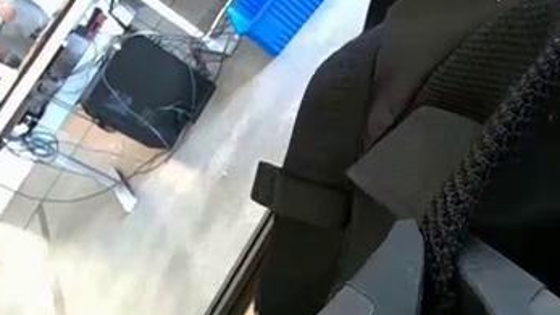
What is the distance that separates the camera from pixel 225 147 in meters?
2.42

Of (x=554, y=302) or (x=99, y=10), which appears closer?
(x=554, y=302)

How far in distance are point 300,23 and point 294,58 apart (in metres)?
0.24

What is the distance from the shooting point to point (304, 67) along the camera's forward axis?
2271mm

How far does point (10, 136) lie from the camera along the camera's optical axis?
2.83 metres

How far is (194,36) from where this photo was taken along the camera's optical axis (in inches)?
122.53

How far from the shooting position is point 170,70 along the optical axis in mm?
2833

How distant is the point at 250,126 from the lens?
2351mm

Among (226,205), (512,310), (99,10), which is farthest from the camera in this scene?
(99,10)

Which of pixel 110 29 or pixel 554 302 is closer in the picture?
pixel 554 302

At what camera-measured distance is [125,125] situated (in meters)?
2.79

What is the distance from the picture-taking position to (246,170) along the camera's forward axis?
2161 millimetres

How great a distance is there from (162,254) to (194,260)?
0.29m

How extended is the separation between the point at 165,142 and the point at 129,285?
778 mm

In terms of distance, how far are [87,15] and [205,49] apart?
23.76 inches

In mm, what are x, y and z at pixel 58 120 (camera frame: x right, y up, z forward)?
(-1141, 194, 2981)

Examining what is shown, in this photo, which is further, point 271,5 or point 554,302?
point 271,5

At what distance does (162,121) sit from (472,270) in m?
2.83

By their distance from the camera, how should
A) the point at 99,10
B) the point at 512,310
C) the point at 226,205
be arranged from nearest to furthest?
1. the point at 512,310
2. the point at 226,205
3. the point at 99,10

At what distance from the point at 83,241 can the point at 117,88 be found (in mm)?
940

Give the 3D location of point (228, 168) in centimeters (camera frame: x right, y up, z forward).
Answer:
(-20.9, -4.9, 229.5)

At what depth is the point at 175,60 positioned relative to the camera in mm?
2842

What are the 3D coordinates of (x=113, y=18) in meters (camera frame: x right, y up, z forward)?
(-0.864, 0.737, 2.967)
